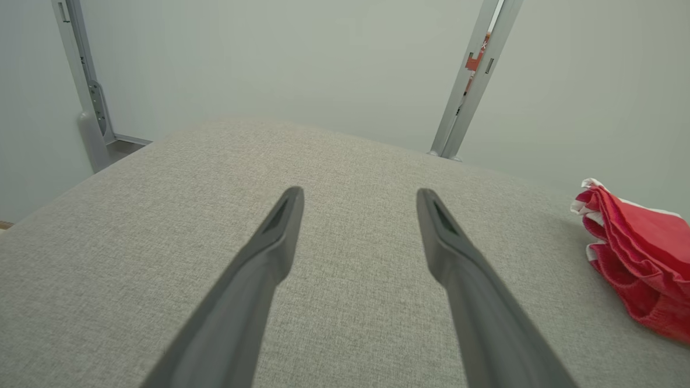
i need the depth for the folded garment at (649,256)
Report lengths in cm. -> Approx. 22 cm.
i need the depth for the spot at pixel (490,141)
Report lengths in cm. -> Approx. 73 cm.
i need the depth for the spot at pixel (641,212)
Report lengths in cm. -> Approx. 27 cm.
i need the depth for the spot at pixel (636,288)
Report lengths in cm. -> Approx. 22 cm.
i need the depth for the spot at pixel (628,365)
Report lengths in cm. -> Approx. 20 cm.
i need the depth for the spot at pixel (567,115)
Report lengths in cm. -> Approx. 66 cm.
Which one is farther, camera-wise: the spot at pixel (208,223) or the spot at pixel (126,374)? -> The spot at pixel (208,223).
